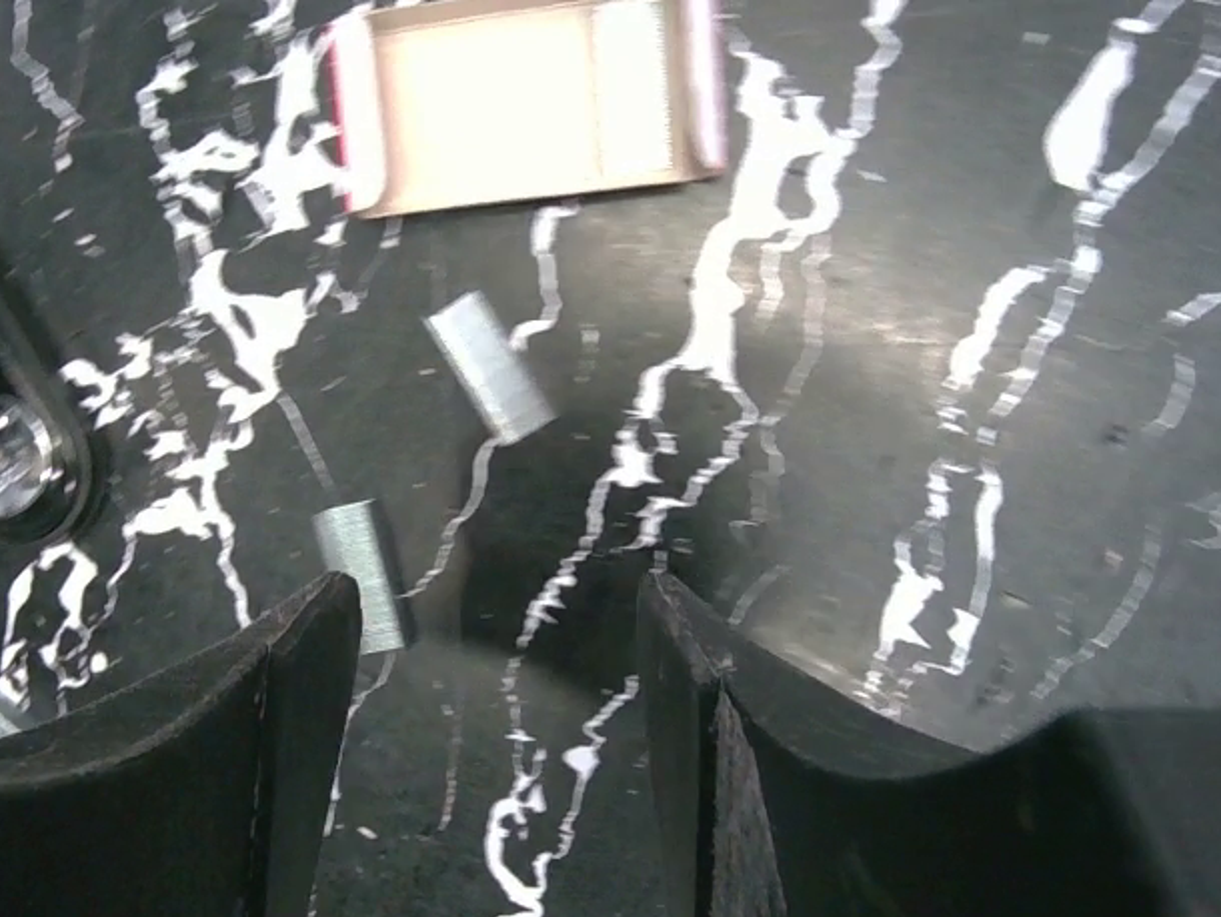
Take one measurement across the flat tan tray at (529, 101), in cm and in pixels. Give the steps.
Real size ≈ 7.7 cm
Edges: (337, 116), (721, 75)
Size in the image = √((721 − 337)² + (116 − 75)²) = 386 px
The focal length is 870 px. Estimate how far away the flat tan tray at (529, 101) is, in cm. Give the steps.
Depth = focal length × real size ÷ size in the image = 870 × 7.7 ÷ 386 = 17.4 cm
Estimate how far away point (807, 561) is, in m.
0.19
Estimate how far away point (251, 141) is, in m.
0.19
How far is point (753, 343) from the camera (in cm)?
18.0
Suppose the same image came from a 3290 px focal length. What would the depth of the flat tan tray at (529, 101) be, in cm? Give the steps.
Depth = focal length × real size ÷ size in the image = 3290 × 7.7 ÷ 386 = 65.6 cm
